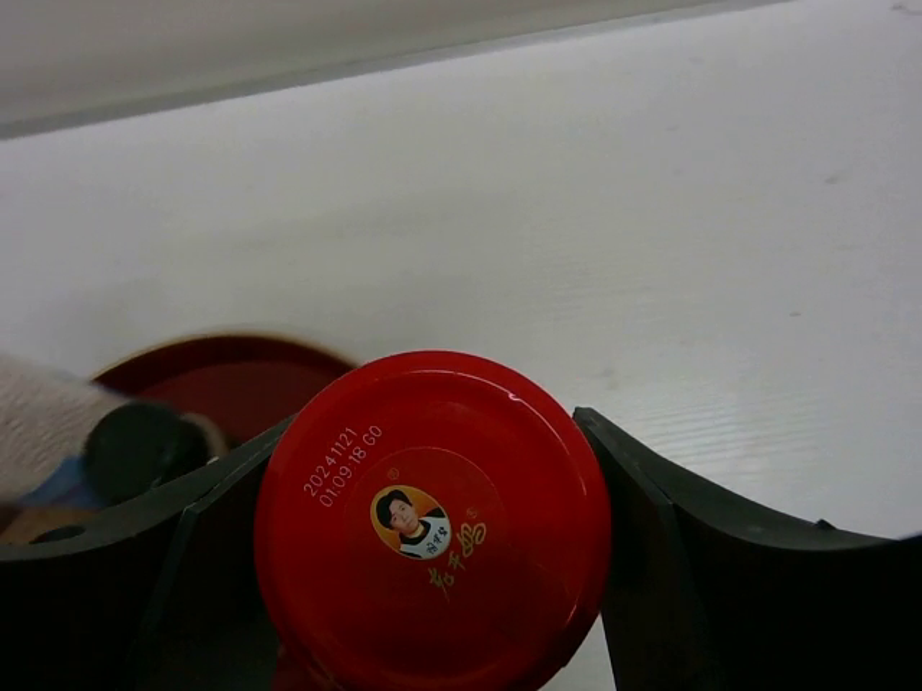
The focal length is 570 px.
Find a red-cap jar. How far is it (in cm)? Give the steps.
Pixel: (434, 521)
Endpoints: (257, 521), (610, 521)
Span in pixels = 610 − 257 = 353 px
Physical span ≈ 5.8 cm
Depth = focal length × physical span ÷ span in pixels = 570 × 5.8 ÷ 353 = 9.4 cm
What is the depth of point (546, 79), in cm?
38.2
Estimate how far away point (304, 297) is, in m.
0.349
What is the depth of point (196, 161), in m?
0.398
